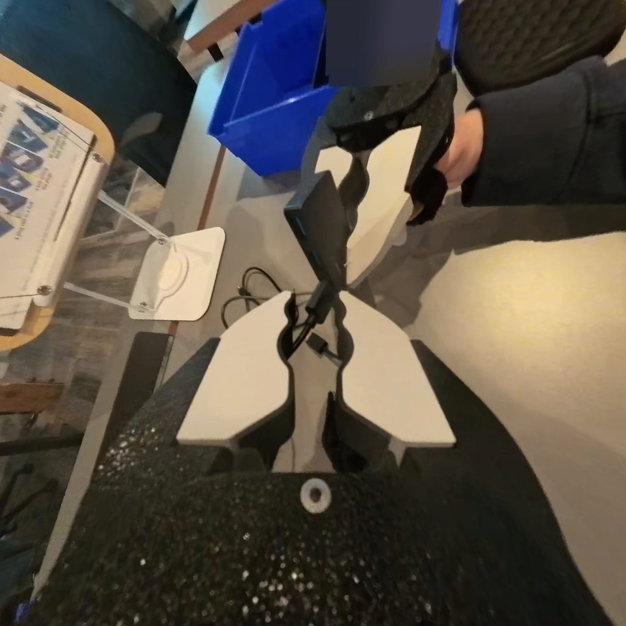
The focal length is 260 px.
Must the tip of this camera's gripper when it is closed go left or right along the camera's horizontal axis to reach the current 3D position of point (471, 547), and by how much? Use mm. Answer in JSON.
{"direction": "right", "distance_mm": 26}

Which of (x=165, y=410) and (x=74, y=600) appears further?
(x=165, y=410)

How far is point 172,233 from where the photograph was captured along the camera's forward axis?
0.527 m

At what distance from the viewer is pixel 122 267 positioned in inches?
81.75

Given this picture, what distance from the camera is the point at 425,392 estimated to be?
2.95 inches

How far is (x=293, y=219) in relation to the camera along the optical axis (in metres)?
0.116

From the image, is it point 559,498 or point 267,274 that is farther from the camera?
point 267,274

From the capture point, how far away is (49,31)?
0.804 m

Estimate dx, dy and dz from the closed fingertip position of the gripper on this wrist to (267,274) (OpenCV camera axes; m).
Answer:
(-0.066, -0.046, 0.232)

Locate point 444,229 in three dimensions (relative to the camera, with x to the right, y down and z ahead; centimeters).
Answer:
(13.9, -8.8, 27.8)

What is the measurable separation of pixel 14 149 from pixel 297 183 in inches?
13.34

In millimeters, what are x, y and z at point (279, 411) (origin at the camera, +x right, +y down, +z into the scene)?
(-9, 26, 70)

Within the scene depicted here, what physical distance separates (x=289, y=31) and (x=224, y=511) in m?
0.581

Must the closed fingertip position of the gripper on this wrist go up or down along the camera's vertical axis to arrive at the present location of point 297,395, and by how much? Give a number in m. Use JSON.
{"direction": "down", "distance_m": 0.104}

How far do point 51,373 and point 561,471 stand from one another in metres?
3.051

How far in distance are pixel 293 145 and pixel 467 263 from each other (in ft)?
0.904

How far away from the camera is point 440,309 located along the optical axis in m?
0.257

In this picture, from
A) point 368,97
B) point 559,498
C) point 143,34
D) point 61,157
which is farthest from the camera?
point 143,34

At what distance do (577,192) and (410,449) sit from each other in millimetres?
258

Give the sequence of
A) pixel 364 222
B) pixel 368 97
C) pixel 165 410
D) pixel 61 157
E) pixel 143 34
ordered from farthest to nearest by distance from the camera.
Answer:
pixel 143 34
pixel 61 157
pixel 368 97
pixel 364 222
pixel 165 410

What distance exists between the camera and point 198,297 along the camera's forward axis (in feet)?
1.406

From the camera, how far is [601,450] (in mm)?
183

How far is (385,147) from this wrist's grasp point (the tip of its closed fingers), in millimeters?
95

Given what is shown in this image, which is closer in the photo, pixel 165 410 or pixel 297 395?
pixel 165 410

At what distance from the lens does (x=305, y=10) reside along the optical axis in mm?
372

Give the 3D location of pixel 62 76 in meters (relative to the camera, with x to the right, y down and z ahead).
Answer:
(-0.787, -0.743, 0.826)

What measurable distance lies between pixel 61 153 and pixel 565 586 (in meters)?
0.530
